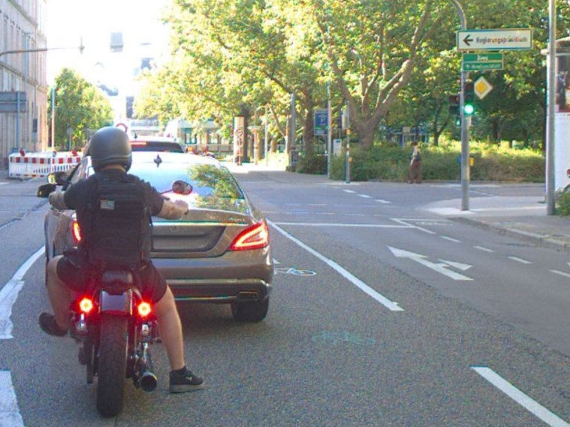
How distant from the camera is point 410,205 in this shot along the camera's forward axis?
33.4m

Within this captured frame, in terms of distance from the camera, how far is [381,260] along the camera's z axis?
16.8 m

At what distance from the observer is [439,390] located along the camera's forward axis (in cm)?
793

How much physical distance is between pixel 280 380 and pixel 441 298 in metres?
5.00

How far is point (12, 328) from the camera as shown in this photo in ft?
33.1

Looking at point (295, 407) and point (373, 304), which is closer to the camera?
point (295, 407)

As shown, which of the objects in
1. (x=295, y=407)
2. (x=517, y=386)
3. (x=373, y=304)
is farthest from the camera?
(x=373, y=304)

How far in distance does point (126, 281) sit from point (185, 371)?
1040mm

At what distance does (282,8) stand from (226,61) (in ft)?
66.7

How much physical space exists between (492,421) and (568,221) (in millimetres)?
18373

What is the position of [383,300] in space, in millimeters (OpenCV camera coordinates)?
(978, 825, 12359)

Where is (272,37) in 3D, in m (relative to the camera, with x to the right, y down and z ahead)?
(-0.71, -9.64, 69.51)

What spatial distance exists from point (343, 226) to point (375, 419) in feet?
55.8

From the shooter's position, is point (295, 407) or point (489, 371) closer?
point (295, 407)

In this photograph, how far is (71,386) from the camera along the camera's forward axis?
7045 millimetres

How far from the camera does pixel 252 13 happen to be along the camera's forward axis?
69675 millimetres

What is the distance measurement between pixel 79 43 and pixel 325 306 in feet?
134

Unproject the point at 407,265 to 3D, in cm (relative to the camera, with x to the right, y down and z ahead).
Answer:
(161, 65, 1636)

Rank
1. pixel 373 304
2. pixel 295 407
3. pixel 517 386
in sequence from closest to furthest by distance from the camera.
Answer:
1. pixel 295 407
2. pixel 517 386
3. pixel 373 304

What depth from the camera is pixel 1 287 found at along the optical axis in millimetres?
13076

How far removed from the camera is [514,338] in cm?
1022

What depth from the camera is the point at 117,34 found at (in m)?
51.2
